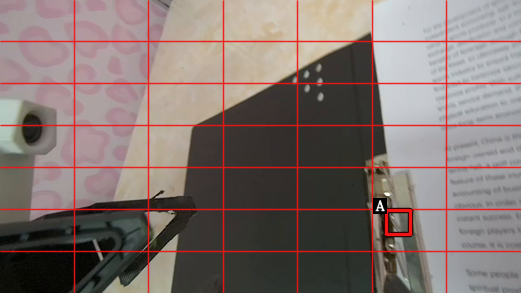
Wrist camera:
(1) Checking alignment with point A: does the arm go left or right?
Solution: right
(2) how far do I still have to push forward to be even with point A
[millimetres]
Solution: 68
